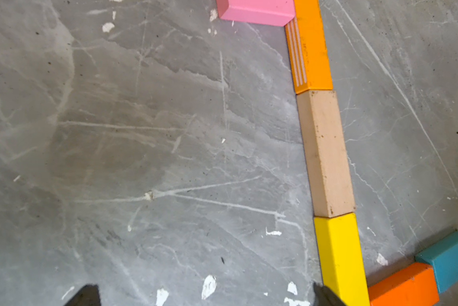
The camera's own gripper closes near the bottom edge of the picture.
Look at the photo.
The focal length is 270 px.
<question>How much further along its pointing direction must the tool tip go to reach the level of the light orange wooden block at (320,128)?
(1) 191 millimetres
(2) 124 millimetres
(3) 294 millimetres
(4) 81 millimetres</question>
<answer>(2)</answer>
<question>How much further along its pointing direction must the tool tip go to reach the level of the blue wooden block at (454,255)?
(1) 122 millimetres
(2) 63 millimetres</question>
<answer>(1)</answer>
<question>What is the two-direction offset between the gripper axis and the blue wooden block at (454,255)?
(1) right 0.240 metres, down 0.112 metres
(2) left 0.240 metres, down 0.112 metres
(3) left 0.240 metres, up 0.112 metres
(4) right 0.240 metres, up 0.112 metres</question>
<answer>(1)</answer>
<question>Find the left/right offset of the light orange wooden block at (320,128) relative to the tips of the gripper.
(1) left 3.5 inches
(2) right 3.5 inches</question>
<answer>(2)</answer>
